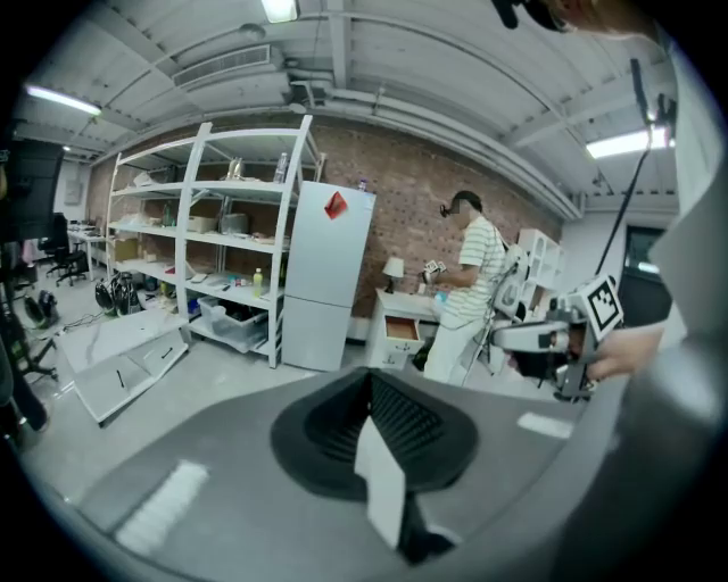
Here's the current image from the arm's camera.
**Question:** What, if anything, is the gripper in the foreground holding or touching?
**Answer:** A narrow, pale, flat piece appears against the black ribbed fingers, but it is unclear whether it is being held.

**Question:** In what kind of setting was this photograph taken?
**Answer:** An indoor workshop or laboratory space

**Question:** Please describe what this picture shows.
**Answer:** A wide-angle view from behind a black ribbed gripper shows a room with a brick wall, white shelving, a pale refrigerator, and a person in a striped shirt standing by a small cabinet with an open drawer.

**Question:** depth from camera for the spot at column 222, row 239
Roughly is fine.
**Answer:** 1.0 m.

